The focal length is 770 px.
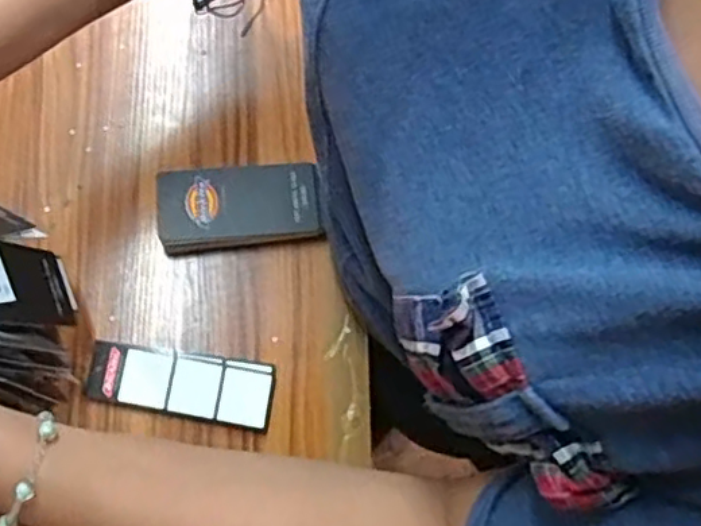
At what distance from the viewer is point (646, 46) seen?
20.0 cm

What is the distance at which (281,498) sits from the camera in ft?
1.075

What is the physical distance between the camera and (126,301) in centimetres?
51.5

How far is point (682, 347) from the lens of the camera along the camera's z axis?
20.7cm

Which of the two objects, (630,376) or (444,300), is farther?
(444,300)

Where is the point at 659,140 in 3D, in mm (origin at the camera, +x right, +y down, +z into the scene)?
(74, -30, 199)

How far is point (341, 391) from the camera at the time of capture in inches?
20.83

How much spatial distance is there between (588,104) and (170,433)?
0.363m

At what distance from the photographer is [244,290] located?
0.531 metres

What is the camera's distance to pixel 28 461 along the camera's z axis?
29.8 cm

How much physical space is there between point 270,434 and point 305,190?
164 millimetres

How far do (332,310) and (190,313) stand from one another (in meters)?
0.098

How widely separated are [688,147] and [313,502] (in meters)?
0.210

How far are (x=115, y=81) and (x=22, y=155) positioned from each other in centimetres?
8.7

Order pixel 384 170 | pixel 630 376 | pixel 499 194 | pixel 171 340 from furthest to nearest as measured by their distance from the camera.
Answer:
pixel 171 340 → pixel 384 170 → pixel 499 194 → pixel 630 376

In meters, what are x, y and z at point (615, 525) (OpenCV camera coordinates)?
(0.079, 0.079, 0.255)

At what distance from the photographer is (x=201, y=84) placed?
0.557 m

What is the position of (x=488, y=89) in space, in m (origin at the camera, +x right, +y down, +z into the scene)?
(0.043, -0.056, 0.251)

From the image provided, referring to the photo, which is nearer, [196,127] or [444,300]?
[444,300]

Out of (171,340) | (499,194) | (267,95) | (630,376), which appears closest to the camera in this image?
(630,376)

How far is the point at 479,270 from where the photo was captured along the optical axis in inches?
9.95

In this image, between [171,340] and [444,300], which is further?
[171,340]

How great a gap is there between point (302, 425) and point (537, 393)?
29.8 cm
